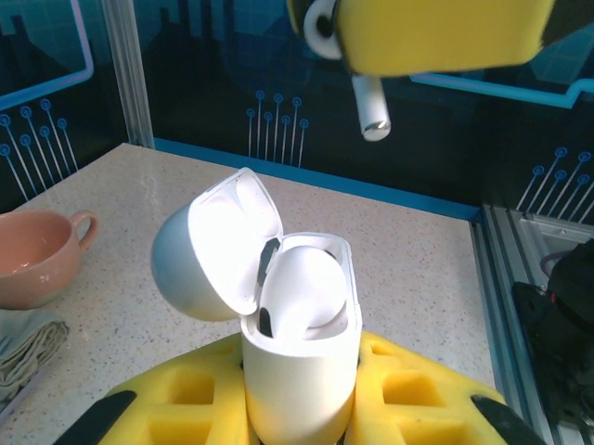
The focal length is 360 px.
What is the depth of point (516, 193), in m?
0.66
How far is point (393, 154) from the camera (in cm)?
68.1
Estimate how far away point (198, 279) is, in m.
0.06
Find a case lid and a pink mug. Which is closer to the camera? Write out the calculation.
Case lid: at (234, 220), depth ≈ 7.3 cm
Pink mug: at (42, 249), depth ≈ 44.9 cm
Compare the depths: 7.3 < 44.9
Closer to the camera: case lid
